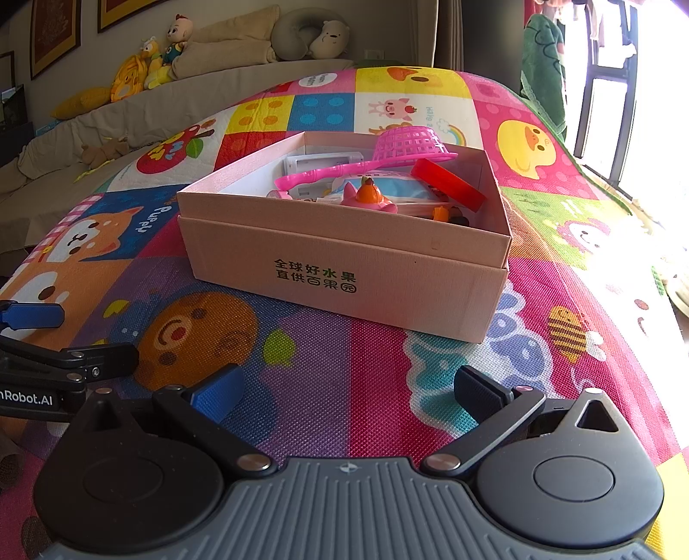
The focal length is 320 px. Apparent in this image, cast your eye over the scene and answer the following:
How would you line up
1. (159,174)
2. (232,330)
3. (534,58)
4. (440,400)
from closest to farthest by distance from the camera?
(440,400)
(232,330)
(159,174)
(534,58)

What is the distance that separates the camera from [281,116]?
0.444 meters

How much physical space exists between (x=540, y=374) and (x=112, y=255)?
366 millimetres

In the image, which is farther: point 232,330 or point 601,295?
point 601,295

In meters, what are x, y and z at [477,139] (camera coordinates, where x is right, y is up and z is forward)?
(0.202, 0.237, 0.434)

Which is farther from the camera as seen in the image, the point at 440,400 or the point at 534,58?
the point at 534,58

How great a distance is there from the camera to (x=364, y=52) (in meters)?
1.068

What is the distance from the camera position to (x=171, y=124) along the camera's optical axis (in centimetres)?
109.4

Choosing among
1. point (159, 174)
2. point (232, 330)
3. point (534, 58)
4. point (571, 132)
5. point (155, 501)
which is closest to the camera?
point (155, 501)

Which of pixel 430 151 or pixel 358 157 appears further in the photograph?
pixel 358 157

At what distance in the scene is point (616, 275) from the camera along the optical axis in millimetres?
243

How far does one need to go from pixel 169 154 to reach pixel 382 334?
0.455 metres

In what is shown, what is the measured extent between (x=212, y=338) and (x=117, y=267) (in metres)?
0.153

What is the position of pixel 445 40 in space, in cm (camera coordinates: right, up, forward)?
(25.1, 64.8, 61.5)

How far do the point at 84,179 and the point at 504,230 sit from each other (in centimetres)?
135.6

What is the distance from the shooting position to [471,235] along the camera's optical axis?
0.138 metres

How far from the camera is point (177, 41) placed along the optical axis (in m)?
0.995

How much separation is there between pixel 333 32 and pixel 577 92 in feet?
8.734

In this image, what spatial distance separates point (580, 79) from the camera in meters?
1.946

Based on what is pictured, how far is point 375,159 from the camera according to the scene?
0.247 m

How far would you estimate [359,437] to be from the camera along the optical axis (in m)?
0.131

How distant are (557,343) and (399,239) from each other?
0.122 meters

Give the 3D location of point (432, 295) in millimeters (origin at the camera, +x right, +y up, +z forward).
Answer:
(43, -2, 161)
